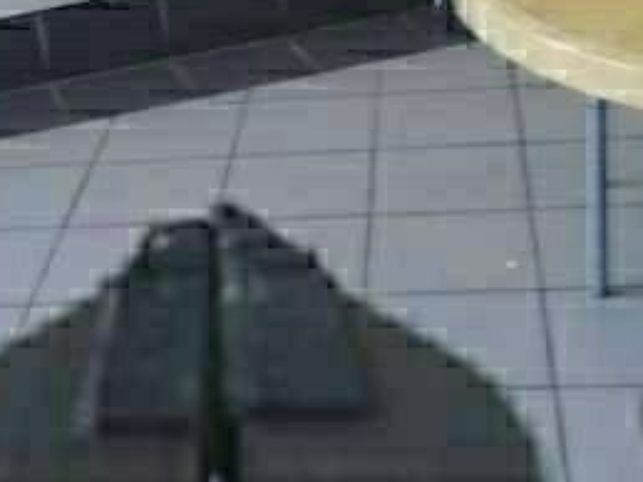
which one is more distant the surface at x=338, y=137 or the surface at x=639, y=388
The surface at x=338, y=137
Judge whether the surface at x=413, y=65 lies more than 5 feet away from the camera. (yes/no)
Yes
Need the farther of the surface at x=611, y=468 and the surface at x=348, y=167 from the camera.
The surface at x=348, y=167
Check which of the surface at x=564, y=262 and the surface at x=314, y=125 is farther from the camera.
The surface at x=314, y=125
